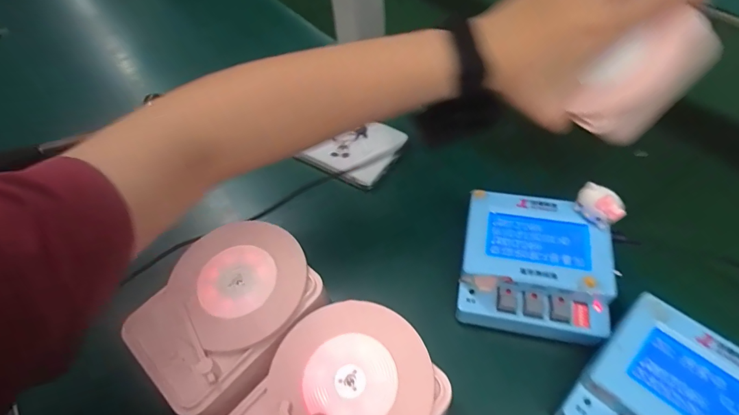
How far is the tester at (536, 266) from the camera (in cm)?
31.4
